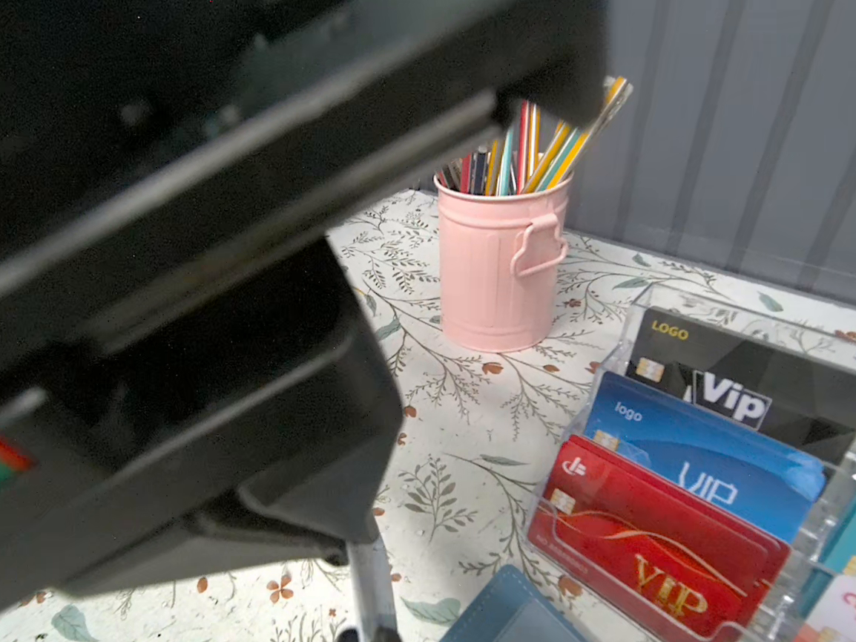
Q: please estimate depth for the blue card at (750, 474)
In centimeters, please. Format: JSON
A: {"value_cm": 20.2}
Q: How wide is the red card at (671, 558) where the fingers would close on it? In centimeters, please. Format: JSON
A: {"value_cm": 5.8}
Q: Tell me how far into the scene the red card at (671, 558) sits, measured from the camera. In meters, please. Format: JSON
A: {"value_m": 0.212}
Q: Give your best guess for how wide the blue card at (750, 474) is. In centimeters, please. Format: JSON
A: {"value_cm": 3.2}
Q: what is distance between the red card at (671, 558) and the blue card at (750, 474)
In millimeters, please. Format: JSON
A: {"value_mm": 45}
